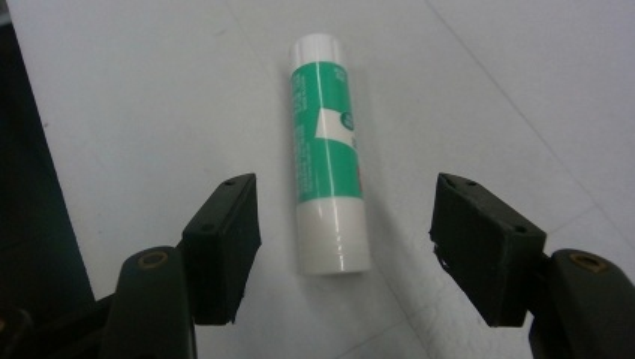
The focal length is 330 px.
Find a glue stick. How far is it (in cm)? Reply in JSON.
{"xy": [334, 253], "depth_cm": 10.8}
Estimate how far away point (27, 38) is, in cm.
16.9
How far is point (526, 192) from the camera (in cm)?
13.8
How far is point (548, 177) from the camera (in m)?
0.139
